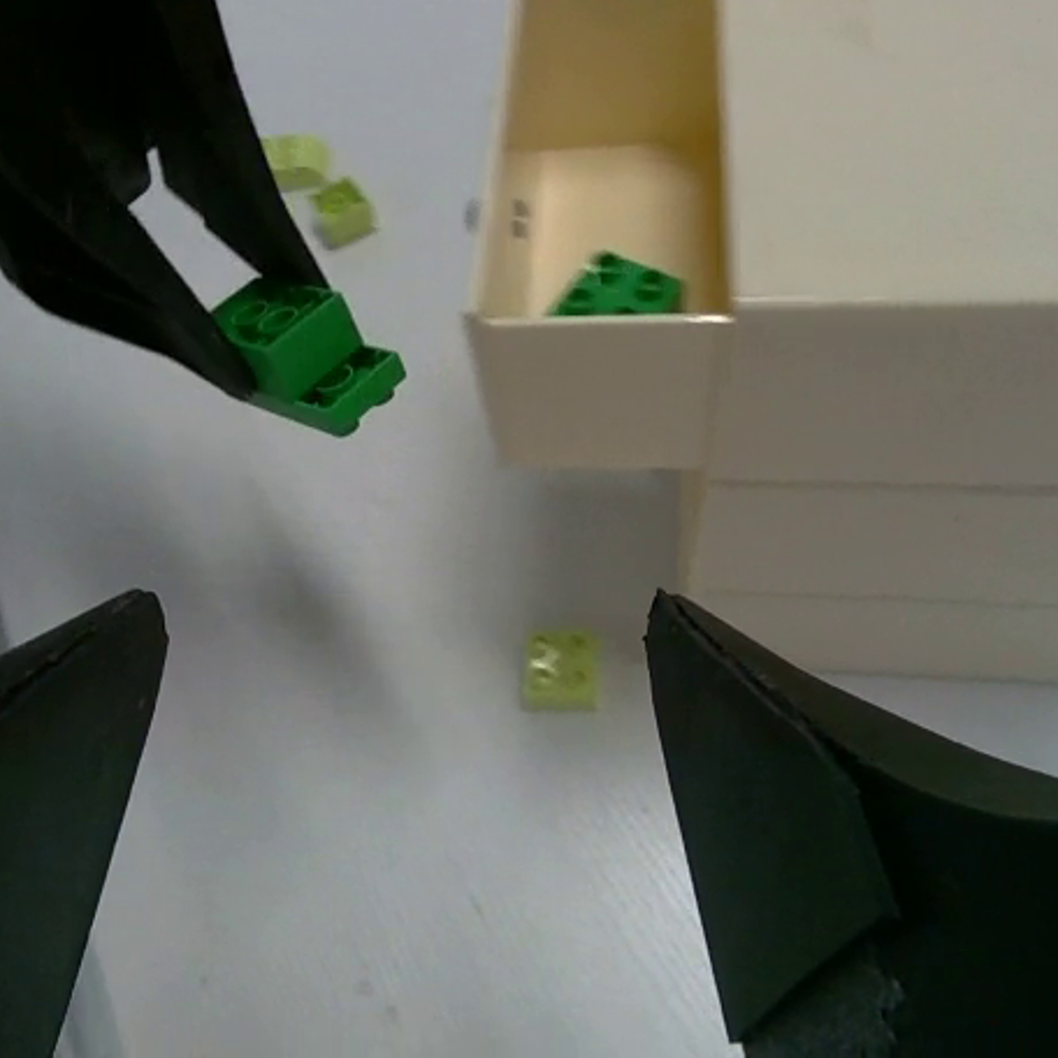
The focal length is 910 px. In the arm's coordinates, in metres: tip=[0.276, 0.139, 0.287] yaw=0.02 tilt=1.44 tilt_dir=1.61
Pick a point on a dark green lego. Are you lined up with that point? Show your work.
Dark green lego: at (321, 379)
Where the gripper would land if lowered straight down: (513, 892)
Error right in the picture ≈ -0.044 m
Error up in the picture ≈ 0.119 m
Picture right, in the arm's axes = (cos(yaw), sin(yaw)) = (cos(0.02), sin(0.02)) = (1.000, 0.020)
Picture up, in the arm's axes = (-sin(yaw), cos(yaw)) = (-0.020, 1.000)
Move = error right × picture right + error up × picture up = -0.044 × (1.000, 0.020) + 0.119 × (-0.020, 1.000) = (-0.046, 0.118) m
New position = tip + move = (0.276, 0.139) + (-0.046, 0.118) = (0.230, 0.257) m
Length of the move = √((-0.046)² + 0.118²) = 0.127 m
Lined up (within 0.02 m)? 0.127 ≥ 0.02, so no
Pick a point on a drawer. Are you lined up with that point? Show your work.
Drawer: at (606, 154)
Where the gripper would land if lowered straight down: (513, 892)
Error right in the picture ≈ 0.054 m
Error up in the picture ≈ 0.235 m
Picture right, in the arm's axes = (cos(yaw), sin(yaw)) = (cos(0.02), sin(0.02)) = (1.000, 0.020)
Picture up, in the arm's axes = (-sin(yaw), cos(yaw)) = (-0.020, 1.000)
Move = error right × picture right + error up × picture up = 0.054 × (1.000, 0.020) + 0.235 × (-0.020, 1.000) = (0.049, 0.236) m
New position = tip + move = (0.276, 0.139) + (0.049, 0.236) = (0.325, 0.375) m
Length of the move = √(0.049² + 0.236²) = 0.241 m
Lined up (within 0.02 m)? 0.241 ≥ 0.02, so no
